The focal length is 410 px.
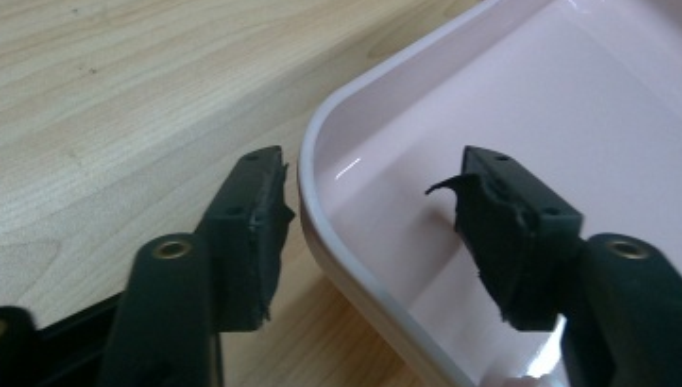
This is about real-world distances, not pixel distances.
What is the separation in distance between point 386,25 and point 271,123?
4.08 inches

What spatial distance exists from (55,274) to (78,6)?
116 mm

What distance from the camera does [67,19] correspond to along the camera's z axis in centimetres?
17.3

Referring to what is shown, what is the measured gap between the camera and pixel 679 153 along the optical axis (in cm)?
17.3

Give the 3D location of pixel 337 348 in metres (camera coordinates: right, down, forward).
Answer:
(-0.002, 0.065, 0.172)

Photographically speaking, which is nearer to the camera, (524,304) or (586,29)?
(524,304)

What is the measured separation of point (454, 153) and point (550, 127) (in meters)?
0.05

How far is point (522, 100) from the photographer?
0.517ft

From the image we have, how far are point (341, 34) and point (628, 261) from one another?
197 millimetres

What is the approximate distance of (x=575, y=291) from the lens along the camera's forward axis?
0.239 ft

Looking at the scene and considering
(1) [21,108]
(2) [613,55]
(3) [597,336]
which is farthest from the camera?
(2) [613,55]

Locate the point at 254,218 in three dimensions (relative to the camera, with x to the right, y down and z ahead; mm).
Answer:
(-16, 5, 78)

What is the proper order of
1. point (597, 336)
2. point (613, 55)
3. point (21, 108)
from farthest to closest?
point (613, 55) → point (21, 108) → point (597, 336)

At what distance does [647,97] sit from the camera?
0.18m

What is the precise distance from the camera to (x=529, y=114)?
157 millimetres

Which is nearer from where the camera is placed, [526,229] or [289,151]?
[526,229]

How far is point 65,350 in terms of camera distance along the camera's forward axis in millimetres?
64

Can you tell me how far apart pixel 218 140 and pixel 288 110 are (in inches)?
1.50

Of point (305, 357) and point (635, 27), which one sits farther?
point (635, 27)

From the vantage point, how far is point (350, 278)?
74mm

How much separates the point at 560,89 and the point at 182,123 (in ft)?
0.52

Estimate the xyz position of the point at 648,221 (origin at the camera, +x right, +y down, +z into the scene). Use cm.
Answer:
(12.1, 1.1, 15.9)

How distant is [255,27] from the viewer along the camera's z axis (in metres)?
0.21
